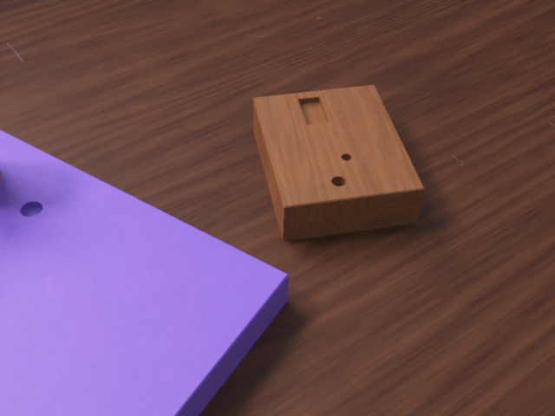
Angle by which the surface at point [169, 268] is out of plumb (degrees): 90 degrees
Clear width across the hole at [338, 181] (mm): 6 mm
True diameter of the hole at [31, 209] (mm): 9 mm
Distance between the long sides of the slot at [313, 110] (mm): 10 mm
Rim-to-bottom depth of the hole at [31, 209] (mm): 3 mm
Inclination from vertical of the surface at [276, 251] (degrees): 90 degrees
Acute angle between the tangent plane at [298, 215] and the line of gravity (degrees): 0 degrees
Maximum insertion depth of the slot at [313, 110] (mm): 3 mm
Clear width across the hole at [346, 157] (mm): 4 mm
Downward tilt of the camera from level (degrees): 46 degrees
